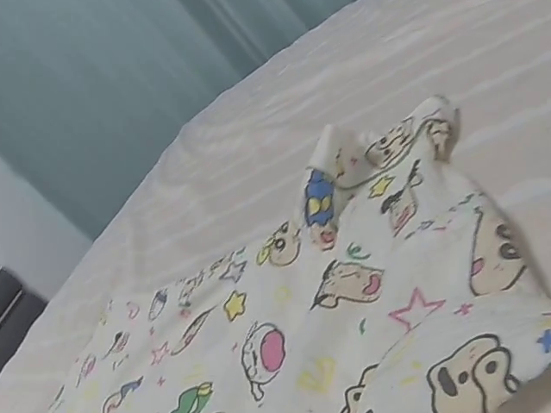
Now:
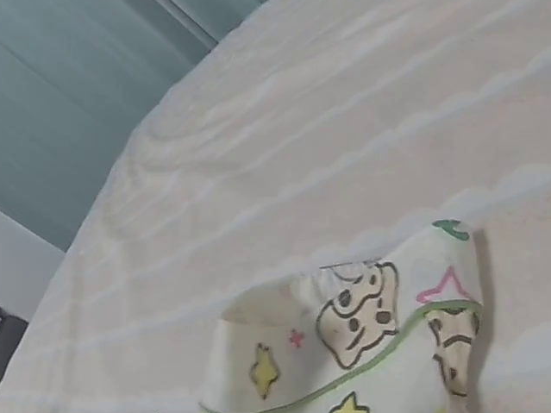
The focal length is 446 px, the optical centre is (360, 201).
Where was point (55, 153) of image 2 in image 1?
[101, 143]
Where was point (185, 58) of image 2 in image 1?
[235, 71]
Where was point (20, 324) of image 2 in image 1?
[39, 303]
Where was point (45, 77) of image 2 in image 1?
[105, 71]
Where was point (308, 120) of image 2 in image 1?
[357, 88]
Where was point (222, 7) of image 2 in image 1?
[272, 28]
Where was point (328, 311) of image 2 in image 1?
[373, 150]
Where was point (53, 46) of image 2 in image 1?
[117, 44]
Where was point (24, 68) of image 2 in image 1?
[87, 61]
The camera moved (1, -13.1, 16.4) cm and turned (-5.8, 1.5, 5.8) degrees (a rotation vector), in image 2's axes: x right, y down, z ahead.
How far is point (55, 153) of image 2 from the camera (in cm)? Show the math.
In image 1: (101, 143)
Lens distortion: too large to triangulate
Estimated depth ≈ 170.3 cm
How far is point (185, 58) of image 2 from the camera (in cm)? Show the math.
In image 1: (235, 71)
Lens distortion: too large to triangulate
Estimated depth ≈ 141.7 cm
